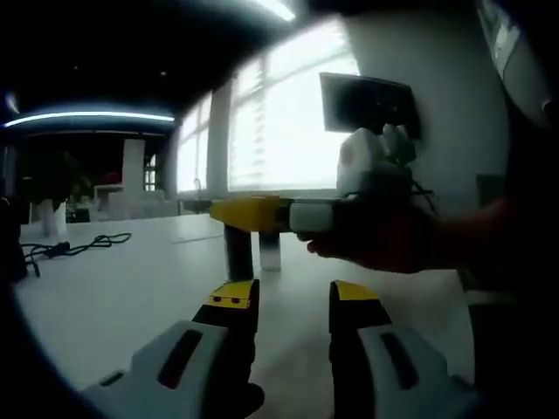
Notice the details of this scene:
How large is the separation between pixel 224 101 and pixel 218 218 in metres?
2.828

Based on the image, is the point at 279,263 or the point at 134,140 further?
the point at 134,140

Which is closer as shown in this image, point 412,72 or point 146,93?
point 412,72

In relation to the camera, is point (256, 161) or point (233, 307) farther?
point (256, 161)

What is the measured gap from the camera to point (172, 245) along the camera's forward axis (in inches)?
15.67

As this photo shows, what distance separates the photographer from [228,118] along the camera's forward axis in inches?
90.70

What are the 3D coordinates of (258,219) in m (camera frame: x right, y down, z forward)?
(-0.018, 0.013, 0.130)

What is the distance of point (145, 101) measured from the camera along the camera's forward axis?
8.504ft

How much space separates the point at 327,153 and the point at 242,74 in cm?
183.2

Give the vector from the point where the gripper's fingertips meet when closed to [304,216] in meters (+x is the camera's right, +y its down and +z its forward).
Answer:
(0.016, -0.039, 0.004)

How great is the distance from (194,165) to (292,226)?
11.110 feet

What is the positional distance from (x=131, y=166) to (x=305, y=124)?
469.6cm

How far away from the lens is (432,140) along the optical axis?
0.824 m

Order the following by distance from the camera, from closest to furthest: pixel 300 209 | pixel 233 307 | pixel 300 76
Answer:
pixel 233 307 → pixel 300 209 → pixel 300 76

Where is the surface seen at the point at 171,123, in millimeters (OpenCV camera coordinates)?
(-2839, -1931, 3718)

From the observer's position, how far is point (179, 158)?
3564 millimetres

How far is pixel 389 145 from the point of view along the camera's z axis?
0.146m

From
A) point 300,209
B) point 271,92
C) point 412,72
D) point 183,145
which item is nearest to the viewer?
point 300,209

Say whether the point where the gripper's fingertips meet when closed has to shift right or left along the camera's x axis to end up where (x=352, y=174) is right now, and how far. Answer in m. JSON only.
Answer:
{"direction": "right", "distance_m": 0.065}

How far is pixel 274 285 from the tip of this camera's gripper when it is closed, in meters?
0.131

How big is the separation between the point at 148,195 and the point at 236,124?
1.519 meters

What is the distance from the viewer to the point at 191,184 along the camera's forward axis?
309.6 cm

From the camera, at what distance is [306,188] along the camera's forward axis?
1558 mm

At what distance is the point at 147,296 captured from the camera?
0.533 feet

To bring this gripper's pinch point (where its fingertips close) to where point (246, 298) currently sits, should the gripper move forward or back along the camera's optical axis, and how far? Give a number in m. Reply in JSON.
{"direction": "back", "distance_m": 0.039}

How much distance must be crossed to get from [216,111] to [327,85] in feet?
7.492

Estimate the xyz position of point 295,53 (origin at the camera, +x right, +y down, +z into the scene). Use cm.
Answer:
(11.5, -159.2, 154.1)
